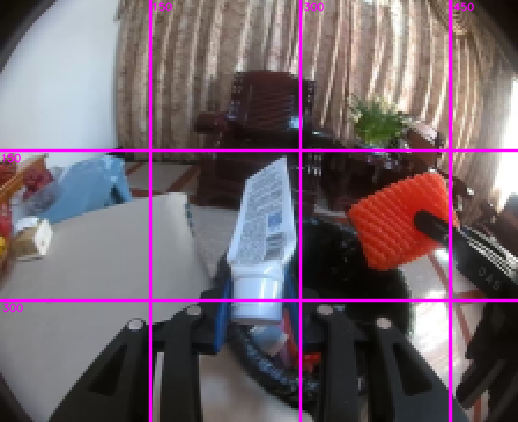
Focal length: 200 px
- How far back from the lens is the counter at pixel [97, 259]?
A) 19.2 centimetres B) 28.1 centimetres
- B) 28.1 centimetres
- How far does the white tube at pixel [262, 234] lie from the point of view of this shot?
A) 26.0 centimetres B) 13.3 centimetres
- B) 13.3 centimetres
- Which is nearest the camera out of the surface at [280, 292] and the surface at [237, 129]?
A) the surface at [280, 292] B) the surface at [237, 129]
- A) the surface at [280, 292]
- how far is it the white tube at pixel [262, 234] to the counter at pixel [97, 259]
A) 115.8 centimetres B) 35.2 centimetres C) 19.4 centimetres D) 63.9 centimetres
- B) 35.2 centimetres
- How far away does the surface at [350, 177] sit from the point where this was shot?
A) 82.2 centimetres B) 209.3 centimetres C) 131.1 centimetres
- C) 131.1 centimetres
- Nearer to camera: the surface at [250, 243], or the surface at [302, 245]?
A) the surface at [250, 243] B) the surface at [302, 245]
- A) the surface at [250, 243]
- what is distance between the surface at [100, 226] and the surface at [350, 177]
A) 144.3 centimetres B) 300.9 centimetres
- A) 144.3 centimetres
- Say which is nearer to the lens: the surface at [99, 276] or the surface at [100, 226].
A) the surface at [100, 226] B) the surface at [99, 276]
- B) the surface at [99, 276]
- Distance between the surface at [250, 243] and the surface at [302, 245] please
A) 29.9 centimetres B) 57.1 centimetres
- A) 29.9 centimetres
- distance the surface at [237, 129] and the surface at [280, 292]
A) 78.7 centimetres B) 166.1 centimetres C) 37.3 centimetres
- B) 166.1 centimetres
